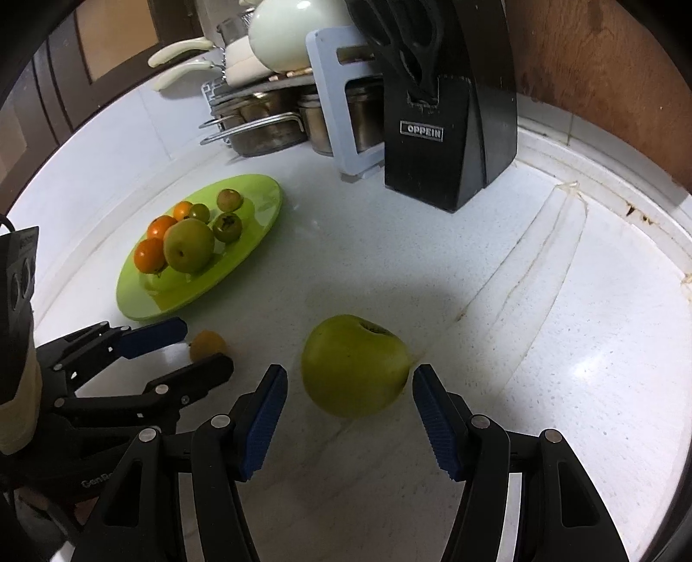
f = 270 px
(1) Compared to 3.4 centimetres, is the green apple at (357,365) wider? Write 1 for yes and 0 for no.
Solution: 1
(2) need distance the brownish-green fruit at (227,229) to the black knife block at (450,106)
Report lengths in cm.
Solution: About 21.4 centimetres
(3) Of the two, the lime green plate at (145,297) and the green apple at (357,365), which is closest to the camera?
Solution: The green apple
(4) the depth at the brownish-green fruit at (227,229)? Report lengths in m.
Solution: About 0.221 metres
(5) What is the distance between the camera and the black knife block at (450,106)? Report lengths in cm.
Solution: About 15.0 centimetres
